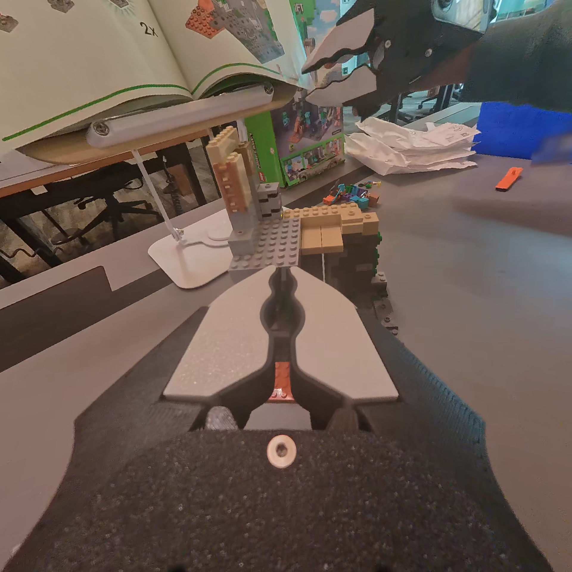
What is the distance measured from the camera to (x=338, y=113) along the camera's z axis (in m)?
0.502

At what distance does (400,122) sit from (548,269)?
3896 millimetres

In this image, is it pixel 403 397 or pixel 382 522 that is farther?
pixel 403 397

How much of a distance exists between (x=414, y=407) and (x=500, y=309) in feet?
0.763

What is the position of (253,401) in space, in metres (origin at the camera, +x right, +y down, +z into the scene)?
(-0.010, 0.034, 0.072)

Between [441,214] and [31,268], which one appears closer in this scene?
[441,214]

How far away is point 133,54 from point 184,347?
28.4 cm

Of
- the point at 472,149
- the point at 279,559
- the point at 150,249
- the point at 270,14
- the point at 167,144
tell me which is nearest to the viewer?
the point at 279,559

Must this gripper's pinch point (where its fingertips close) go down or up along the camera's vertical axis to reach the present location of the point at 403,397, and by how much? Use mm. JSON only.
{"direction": "down", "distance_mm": 39}

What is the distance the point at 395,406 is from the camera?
0.203 ft

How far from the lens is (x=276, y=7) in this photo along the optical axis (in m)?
0.291

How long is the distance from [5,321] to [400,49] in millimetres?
561

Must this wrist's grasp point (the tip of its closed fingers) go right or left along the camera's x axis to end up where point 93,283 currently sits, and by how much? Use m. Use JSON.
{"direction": "left", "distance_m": 0.275}

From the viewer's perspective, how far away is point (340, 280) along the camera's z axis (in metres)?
0.232

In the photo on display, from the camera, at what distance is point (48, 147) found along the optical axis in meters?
0.217

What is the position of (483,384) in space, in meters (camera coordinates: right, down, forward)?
(0.147, 0.073, 0.179)

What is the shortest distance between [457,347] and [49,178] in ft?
5.398

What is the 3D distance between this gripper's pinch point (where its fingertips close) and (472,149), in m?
0.587

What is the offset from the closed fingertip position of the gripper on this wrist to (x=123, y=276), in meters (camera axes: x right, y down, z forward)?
(-0.234, -0.005, 0.204)

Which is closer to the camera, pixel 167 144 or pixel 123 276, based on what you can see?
pixel 123 276

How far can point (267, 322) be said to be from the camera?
0.099m

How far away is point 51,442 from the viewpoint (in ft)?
0.627

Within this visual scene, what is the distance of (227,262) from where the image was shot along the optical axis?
332mm

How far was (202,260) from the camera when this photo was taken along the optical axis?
34.3 centimetres

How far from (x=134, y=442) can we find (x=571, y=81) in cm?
42.1

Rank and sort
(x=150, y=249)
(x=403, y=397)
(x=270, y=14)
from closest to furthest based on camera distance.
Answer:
(x=403, y=397) < (x=270, y=14) < (x=150, y=249)

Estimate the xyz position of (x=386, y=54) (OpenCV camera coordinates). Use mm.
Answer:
(106, -244, 253)
